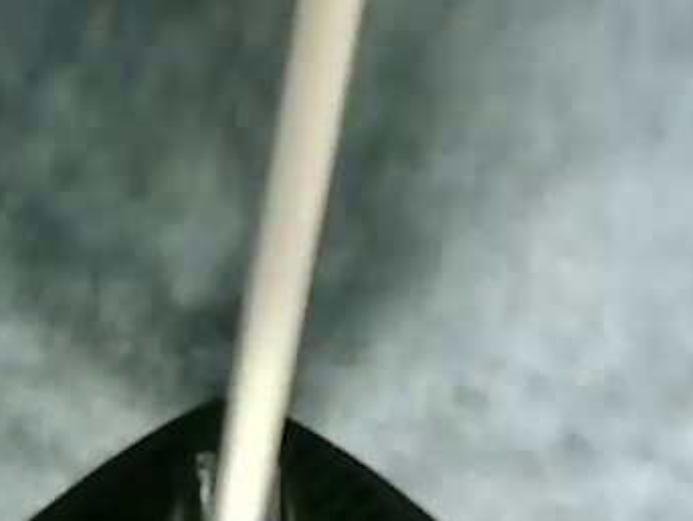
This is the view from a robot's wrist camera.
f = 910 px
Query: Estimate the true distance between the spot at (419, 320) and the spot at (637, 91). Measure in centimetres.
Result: 4 cm
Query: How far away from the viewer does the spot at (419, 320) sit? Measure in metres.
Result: 0.11 m
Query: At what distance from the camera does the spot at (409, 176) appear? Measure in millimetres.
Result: 104 mm
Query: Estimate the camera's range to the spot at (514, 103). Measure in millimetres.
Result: 98 mm
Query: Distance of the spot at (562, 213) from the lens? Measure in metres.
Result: 0.10 m
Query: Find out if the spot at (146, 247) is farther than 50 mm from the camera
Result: Yes
